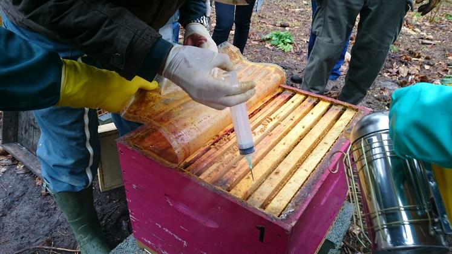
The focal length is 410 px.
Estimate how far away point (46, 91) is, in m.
0.77
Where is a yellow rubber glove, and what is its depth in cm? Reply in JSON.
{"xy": [97, 87], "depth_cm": 85.3}
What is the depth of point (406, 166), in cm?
68.5
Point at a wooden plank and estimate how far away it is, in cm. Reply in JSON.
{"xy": [308, 166], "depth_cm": 87.8}
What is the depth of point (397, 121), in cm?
62.9
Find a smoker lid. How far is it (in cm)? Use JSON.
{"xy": [370, 124], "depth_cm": 73.5}
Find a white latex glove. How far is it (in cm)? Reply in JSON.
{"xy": [201, 77], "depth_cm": 77.8}
